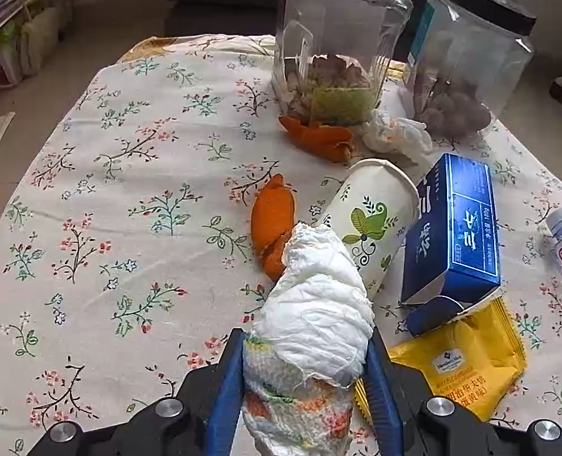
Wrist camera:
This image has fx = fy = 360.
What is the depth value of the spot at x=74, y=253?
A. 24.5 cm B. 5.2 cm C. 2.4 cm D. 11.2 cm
A. 24.5 cm

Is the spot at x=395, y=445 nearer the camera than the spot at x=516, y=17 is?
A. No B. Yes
B. Yes

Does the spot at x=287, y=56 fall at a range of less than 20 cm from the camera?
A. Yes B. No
B. No

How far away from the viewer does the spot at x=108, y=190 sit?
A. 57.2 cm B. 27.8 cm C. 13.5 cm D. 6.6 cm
B. 27.8 cm

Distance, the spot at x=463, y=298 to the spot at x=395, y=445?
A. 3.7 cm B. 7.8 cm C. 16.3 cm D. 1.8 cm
C. 16.3 cm

